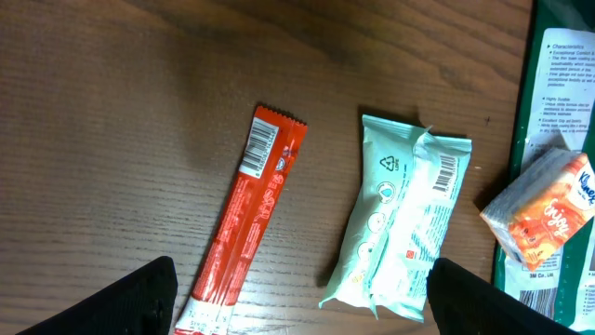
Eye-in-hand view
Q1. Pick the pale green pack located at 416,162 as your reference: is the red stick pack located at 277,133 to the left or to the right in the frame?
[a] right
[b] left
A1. b

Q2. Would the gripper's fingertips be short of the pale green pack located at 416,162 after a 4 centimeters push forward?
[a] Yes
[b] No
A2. a

